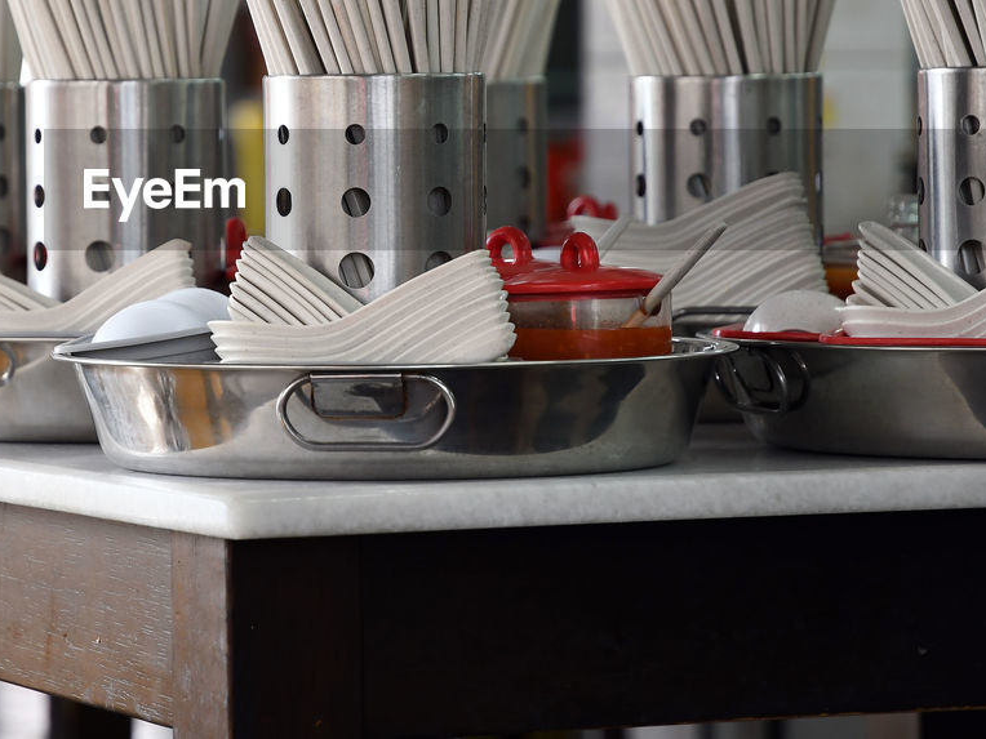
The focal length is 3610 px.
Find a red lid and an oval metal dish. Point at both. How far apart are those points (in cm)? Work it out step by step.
Red lid: pixel (564, 274), depth ≈ 166.1 cm
Oval metal dish: pixel (385, 414), depth ≈ 158.8 cm
Gap in the image plane ≈ 10.4 cm
Depth gap = 166.1 − 158.8 = 7.3 cm
Straight-line distance = √(gap in the image plane² + depth gap²) = √(10.4² + 7.3²) = 12.7 cm
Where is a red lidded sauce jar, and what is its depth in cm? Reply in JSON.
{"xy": [576, 303], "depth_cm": 164.2}
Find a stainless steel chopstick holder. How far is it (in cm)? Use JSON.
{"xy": [374, 173], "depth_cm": 169.5}
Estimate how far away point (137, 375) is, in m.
1.617
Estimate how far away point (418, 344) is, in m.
1.604
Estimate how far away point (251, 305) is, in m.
1.641
